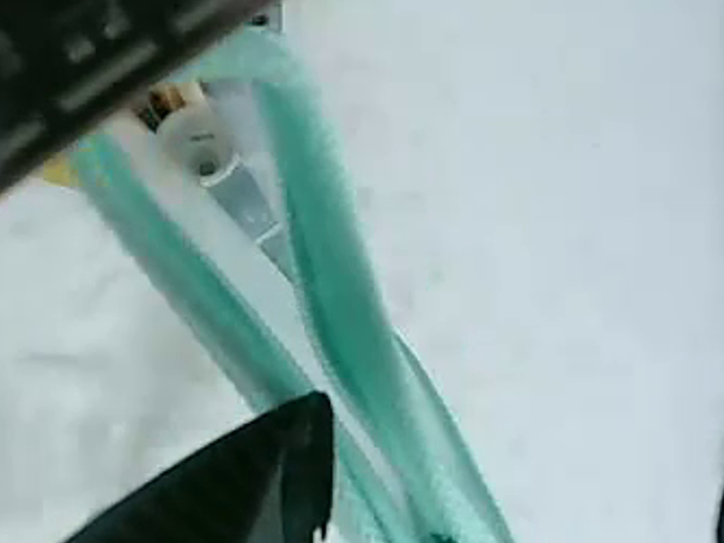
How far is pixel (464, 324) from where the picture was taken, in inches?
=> 14.3 in.
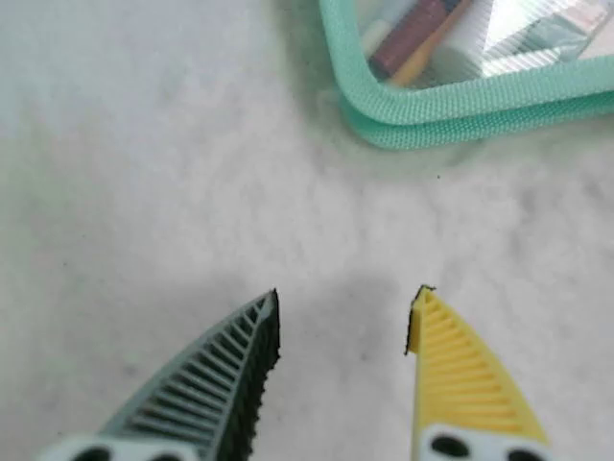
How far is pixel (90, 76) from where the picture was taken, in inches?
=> 7.5 in.
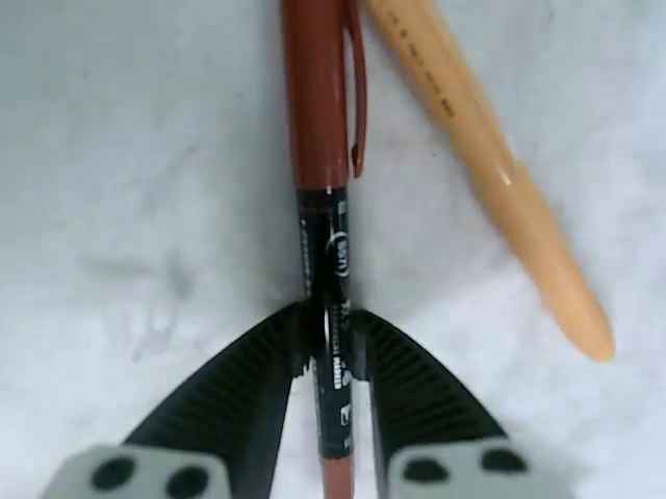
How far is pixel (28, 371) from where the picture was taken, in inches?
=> 5.5 in.
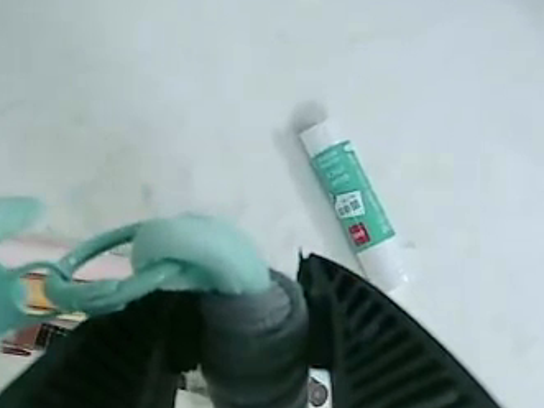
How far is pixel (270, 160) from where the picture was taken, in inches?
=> 13.5 in.
